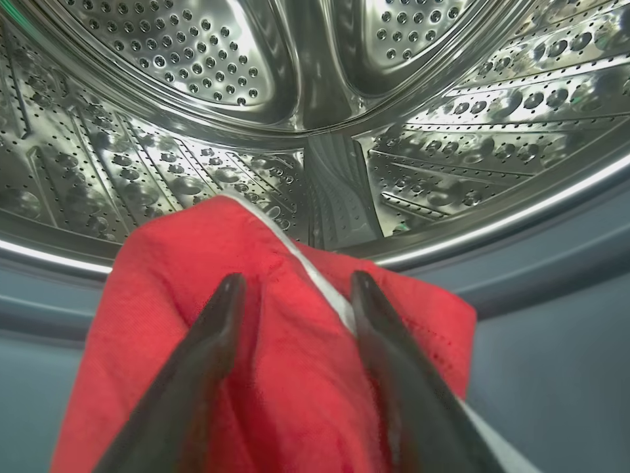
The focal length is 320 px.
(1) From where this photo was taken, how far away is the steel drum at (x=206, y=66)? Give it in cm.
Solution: 29.7
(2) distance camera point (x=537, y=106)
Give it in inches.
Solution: 9.2
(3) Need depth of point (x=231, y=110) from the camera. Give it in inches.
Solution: 12.7
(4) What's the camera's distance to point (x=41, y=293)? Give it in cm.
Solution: 11.1
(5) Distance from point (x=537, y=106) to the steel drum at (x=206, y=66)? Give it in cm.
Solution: 28.1
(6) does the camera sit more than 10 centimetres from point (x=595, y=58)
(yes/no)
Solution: Yes
